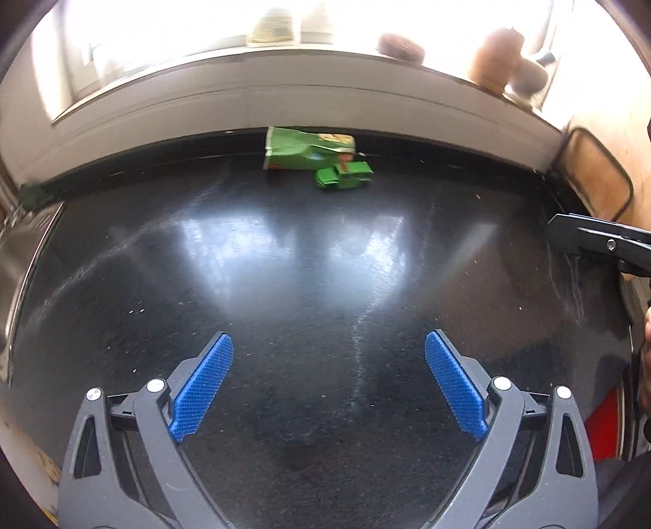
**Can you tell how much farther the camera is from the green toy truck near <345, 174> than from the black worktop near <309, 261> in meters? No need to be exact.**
0.06

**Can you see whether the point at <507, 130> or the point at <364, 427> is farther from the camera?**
point at <507, 130>

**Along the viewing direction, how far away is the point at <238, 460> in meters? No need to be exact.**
0.15

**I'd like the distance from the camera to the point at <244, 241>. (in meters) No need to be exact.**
0.27

